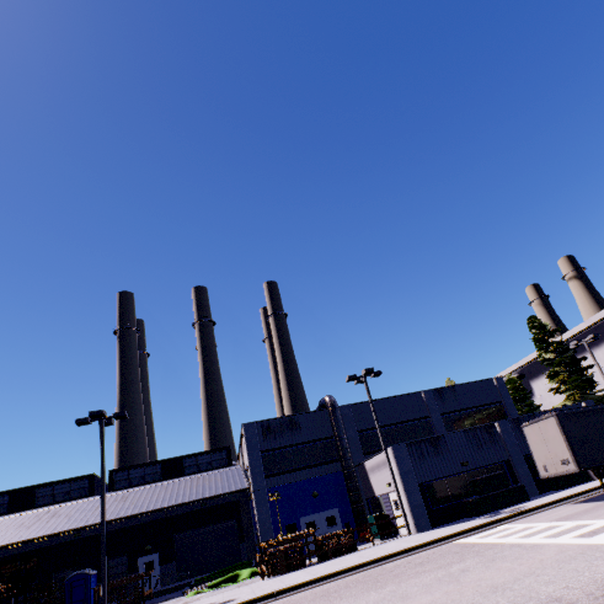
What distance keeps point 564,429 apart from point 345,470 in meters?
16.2

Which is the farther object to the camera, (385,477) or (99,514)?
(99,514)

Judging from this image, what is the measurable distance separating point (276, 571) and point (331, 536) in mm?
3354

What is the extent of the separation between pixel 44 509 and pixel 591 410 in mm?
38892

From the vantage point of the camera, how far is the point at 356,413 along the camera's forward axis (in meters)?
32.4

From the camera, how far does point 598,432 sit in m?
17.6

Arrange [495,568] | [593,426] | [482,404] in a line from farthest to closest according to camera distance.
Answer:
1. [482,404]
2. [593,426]
3. [495,568]

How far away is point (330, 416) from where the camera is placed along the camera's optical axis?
3094 cm

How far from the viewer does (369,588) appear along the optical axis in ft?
39.5

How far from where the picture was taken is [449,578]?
34.2 ft

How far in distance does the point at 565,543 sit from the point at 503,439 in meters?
15.1

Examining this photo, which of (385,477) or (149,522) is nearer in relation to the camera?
(385,477)

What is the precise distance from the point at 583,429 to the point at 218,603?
18.5 metres

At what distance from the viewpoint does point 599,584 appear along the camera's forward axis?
6795mm

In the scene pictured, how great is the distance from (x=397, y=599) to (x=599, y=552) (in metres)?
5.32

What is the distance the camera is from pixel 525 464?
23783 mm

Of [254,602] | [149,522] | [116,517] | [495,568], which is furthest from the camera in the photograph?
[149,522]

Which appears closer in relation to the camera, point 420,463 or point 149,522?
point 420,463

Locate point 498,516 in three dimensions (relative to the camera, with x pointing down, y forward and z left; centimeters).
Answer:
(1108, 1850, -1015)

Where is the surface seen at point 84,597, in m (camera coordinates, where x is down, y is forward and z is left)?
(19.09, 24.92, 13.86)

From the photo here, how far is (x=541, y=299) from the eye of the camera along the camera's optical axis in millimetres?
61832

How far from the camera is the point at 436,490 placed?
2242 centimetres

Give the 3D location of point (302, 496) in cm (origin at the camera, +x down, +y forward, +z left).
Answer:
(1469, 2832, -8)
